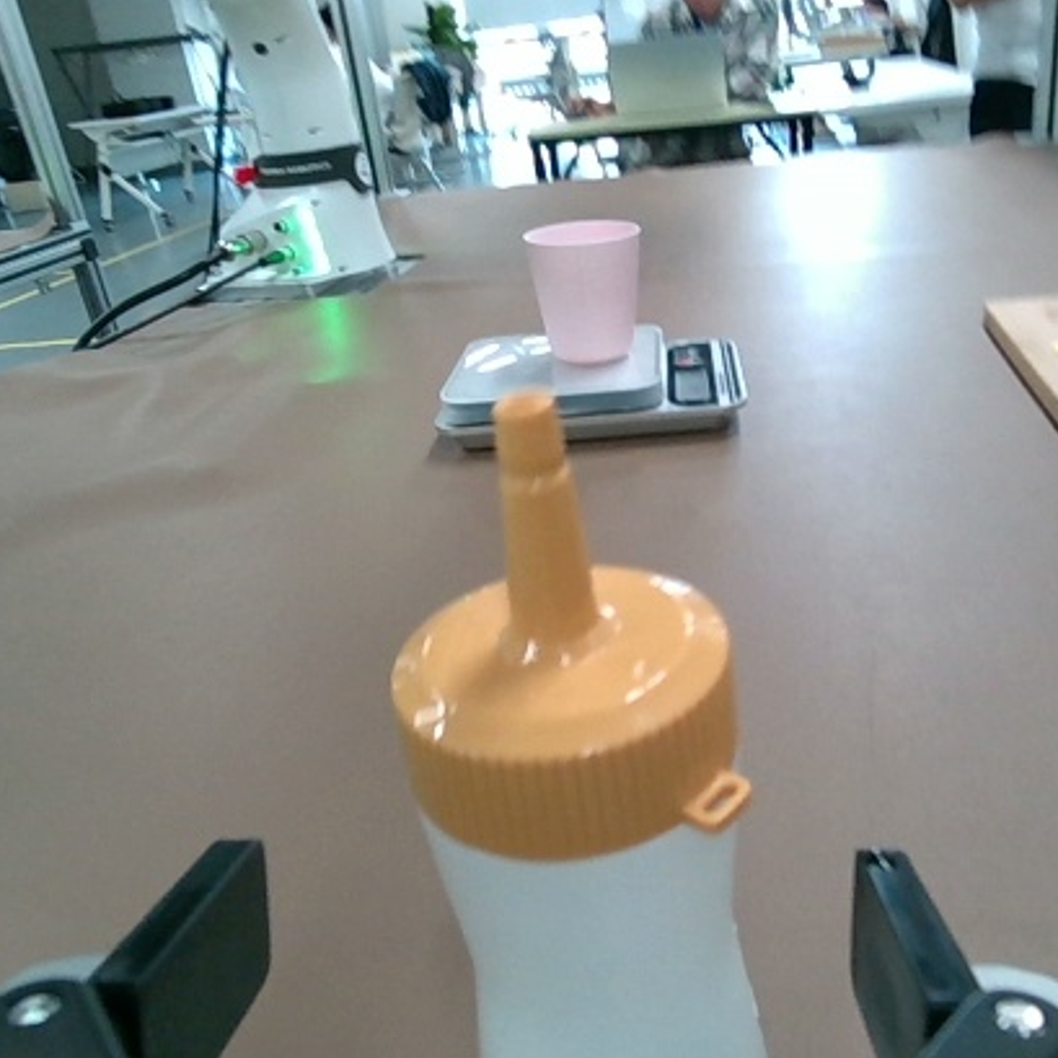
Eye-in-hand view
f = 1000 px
Suppose the gripper picks items starting from the bottom of the frame and working up. Which of the pink cup or the orange cap at (567,717) does it pick first?
The orange cap

If a depth cutoff kept only the closer of the pink cup and the orange cap at (567,717), would the pink cup be cut out?
Yes

Using a depth slice that isolates whichever of the pink cup and the orange cap at (567,717) is nearer, would the slice contain the orange cap at (567,717)?
Yes

